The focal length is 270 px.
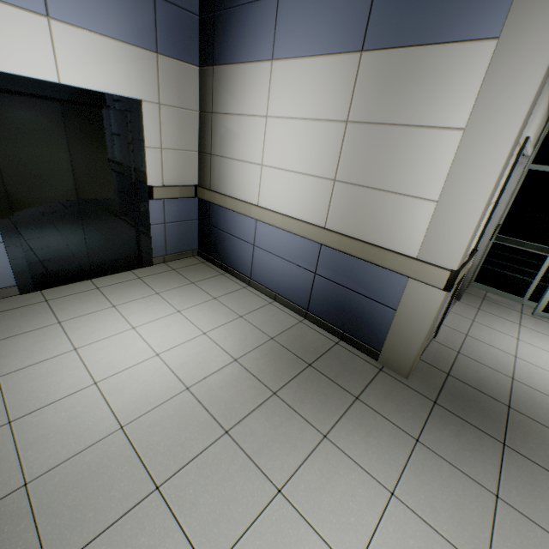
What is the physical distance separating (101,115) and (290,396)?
11.7 ft

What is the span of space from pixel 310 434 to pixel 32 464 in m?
1.73

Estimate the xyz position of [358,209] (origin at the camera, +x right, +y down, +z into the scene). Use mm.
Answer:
(780, -604, 2561)

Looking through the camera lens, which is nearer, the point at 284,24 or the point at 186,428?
the point at 186,428

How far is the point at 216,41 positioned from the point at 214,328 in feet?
10.9

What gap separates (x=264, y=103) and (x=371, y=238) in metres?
1.88

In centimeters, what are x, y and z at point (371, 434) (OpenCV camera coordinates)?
(73, 120, 205)

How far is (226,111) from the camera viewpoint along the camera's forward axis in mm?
3391

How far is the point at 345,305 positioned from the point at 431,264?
3.17 feet

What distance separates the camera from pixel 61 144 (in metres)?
2.92

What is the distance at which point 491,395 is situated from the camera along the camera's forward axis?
2572 millimetres

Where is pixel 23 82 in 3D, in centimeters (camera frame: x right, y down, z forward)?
(-225, -172, 247)

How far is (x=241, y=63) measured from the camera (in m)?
3.07

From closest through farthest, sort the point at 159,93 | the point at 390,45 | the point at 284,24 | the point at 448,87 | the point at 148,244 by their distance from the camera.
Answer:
the point at 448,87, the point at 390,45, the point at 284,24, the point at 159,93, the point at 148,244

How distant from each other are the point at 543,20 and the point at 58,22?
146 inches

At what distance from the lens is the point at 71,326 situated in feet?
8.84

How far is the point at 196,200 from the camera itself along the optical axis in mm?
4242

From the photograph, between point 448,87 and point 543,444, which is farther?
point 543,444

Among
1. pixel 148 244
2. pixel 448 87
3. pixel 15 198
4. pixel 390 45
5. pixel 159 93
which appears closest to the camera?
pixel 448 87

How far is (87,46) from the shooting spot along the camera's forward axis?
2705 millimetres

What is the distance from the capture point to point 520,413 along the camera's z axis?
2.41 m

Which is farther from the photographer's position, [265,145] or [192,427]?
[265,145]

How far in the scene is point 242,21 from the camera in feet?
9.59
